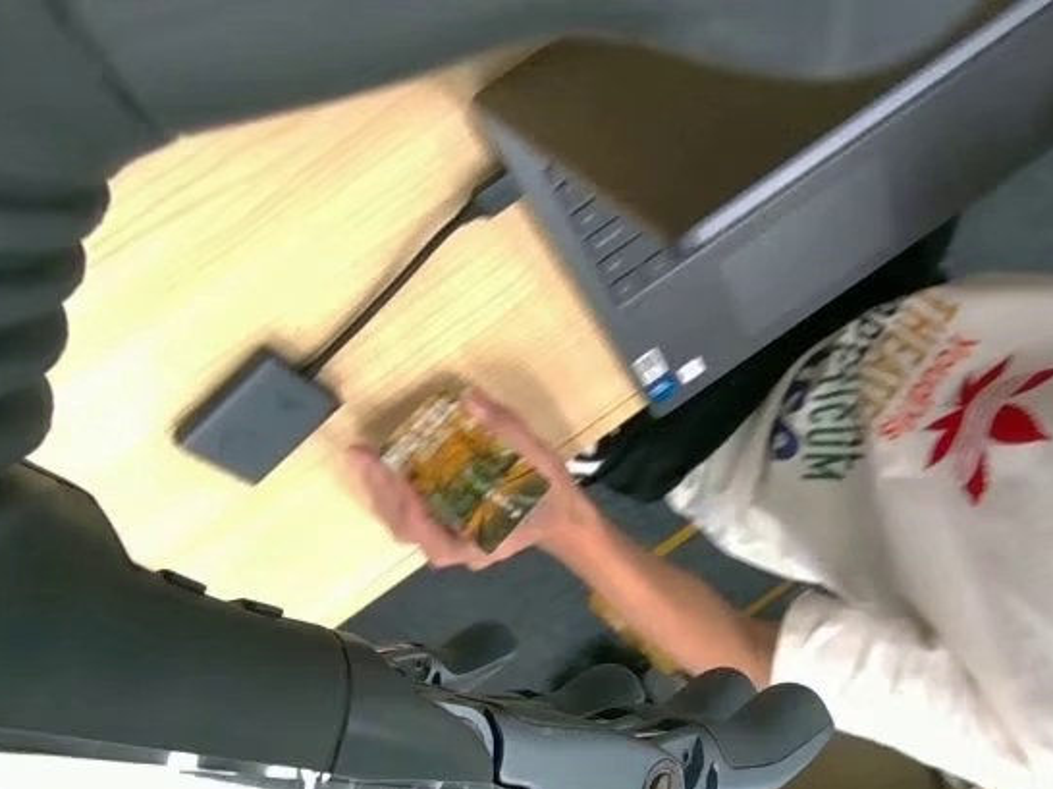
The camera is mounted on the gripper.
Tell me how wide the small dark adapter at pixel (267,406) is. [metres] ~0.066 metres
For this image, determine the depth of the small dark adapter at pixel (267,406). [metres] ~0.429 metres
